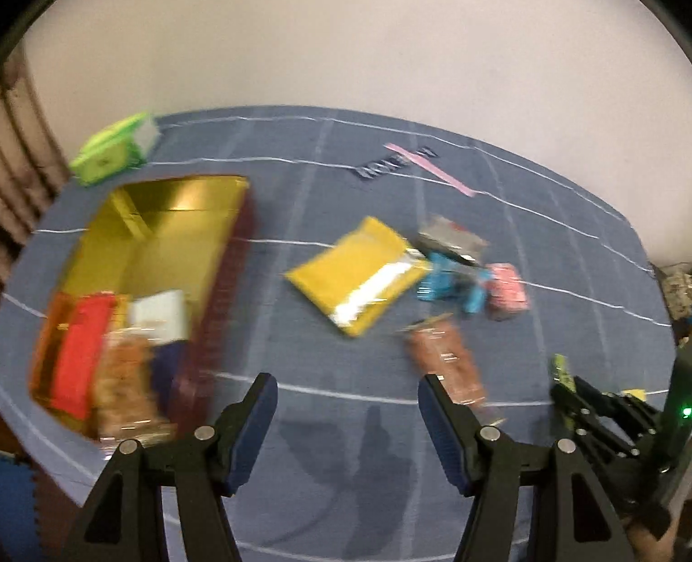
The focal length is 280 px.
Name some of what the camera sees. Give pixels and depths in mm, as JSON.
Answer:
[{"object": "gold-lined box", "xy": [161, 244], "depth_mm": 234}]

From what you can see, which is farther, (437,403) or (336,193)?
(336,193)

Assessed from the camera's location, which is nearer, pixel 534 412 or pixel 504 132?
pixel 534 412

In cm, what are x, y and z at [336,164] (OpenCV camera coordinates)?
(-1.1, -14.0, 31.3)

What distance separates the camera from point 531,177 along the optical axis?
364 mm

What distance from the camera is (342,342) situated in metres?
0.20

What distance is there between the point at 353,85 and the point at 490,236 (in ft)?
1.02

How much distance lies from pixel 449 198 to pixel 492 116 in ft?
0.74

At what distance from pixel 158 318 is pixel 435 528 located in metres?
0.26

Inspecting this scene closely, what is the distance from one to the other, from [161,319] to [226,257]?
72 millimetres

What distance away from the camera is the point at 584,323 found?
0.23 meters

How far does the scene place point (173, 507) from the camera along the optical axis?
12.0 cm

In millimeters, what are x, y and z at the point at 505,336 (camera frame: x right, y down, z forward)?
(142, 47, 215)

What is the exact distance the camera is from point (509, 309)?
0.21 m

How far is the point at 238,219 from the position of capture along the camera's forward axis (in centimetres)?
20.5

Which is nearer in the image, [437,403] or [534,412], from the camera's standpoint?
[437,403]

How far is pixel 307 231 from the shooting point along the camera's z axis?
0.836 feet

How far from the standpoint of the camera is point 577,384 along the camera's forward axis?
17.7 centimetres
